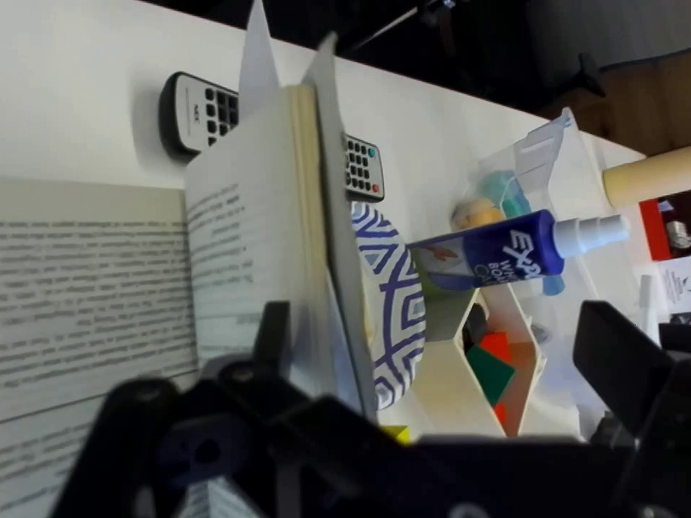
Straight-line distance, point (x=452, y=382) to point (x=667, y=141) in millimeters? Leave out the unit.
Answer:
2442
the camera and point (x=27, y=100) more than 600 millimetres apart?
Answer:
No
Depth to point (x=104, y=129), please. Answer in millimeters. Leave out the unit.
Answer:
289
Now find how far point (x=626, y=355) is from point (x=273, y=370). Answer in millimeters. Leave out the unit.
Answer:
87
